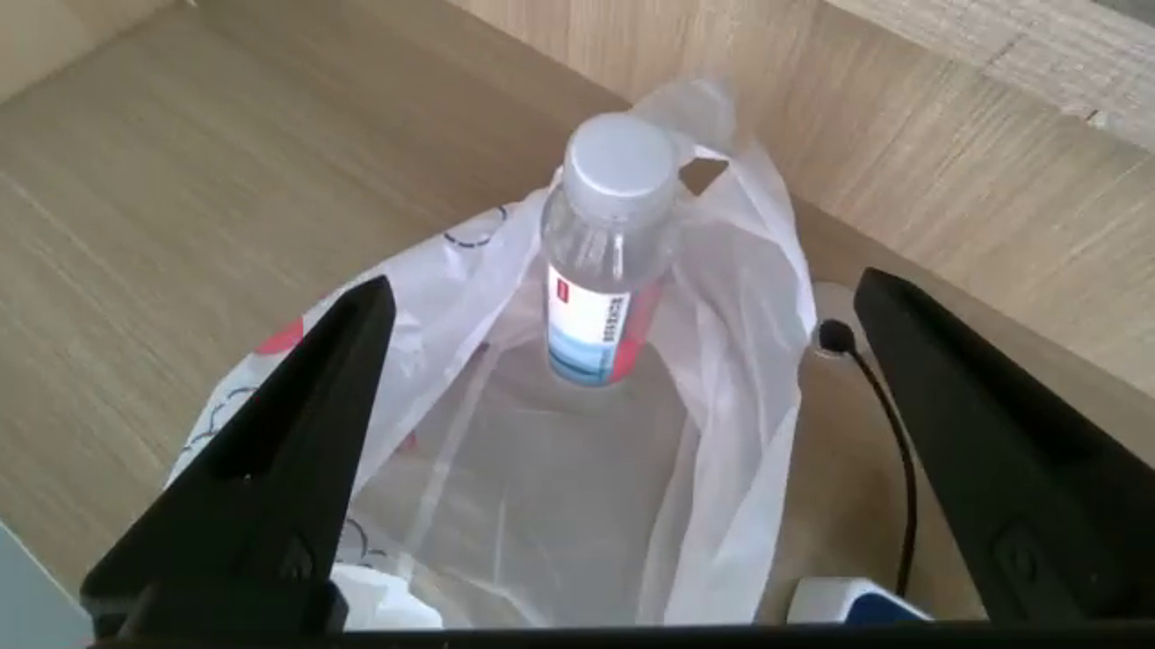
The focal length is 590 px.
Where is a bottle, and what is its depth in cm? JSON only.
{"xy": [610, 204], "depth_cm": 21.2}
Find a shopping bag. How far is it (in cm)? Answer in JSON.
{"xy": [567, 505], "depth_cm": 32.9}
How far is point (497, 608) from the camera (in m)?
0.308
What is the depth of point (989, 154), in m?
0.327
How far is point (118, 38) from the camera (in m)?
0.483
